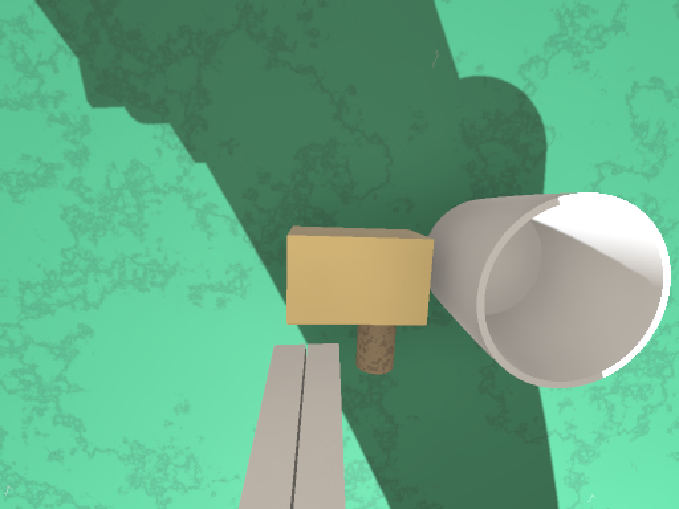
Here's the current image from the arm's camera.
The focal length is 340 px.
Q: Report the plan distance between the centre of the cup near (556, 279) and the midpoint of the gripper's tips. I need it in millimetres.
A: 97
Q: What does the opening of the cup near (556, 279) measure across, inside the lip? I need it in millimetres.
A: 67
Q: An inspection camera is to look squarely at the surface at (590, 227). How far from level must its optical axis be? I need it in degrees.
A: 2
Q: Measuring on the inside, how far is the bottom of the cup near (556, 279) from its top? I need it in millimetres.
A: 62
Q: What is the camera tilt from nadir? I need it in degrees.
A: 11
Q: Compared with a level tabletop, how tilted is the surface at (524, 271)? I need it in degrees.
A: 0
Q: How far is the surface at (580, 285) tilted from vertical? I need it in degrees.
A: 3
